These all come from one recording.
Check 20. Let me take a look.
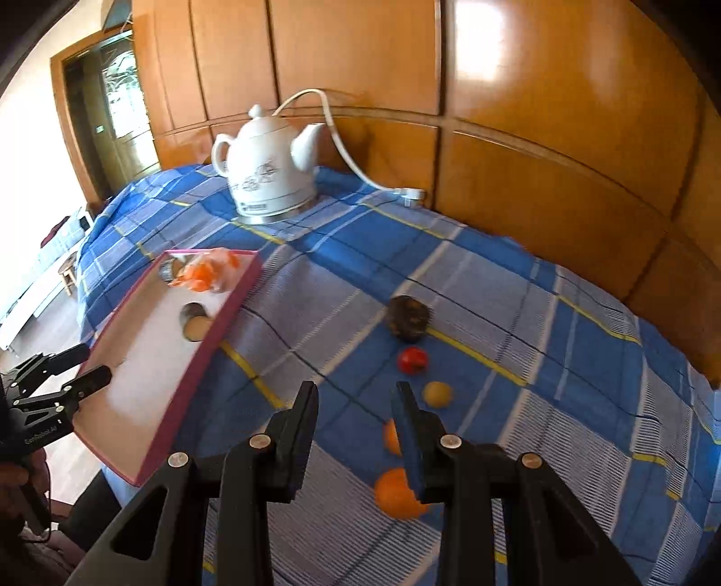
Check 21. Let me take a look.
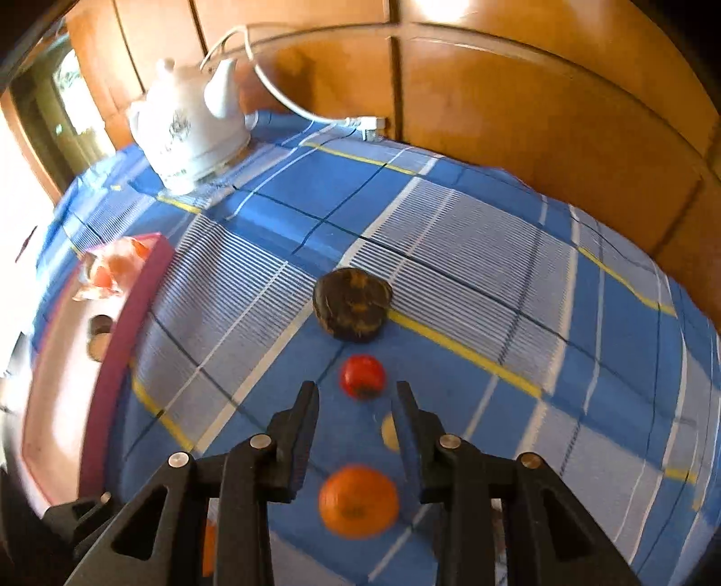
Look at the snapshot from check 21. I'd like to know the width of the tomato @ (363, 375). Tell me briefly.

The tomato @ (363, 375): about 2.6 centimeters.

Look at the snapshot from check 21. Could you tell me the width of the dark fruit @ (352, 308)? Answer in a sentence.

It measures about 4.8 centimeters.

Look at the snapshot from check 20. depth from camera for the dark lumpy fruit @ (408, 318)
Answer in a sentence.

It's about 26.3 centimeters away.

